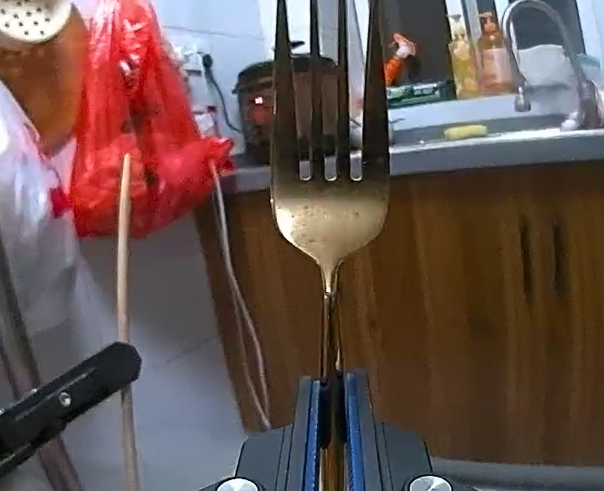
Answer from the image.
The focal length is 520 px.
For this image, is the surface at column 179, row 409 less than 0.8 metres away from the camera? no
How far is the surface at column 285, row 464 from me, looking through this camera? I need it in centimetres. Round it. about 9 centimetres
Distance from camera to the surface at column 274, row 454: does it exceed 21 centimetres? no
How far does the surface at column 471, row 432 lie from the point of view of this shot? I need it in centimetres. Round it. about 105 centimetres
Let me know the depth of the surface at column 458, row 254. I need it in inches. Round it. about 38 inches
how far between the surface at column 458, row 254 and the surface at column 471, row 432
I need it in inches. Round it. about 16 inches
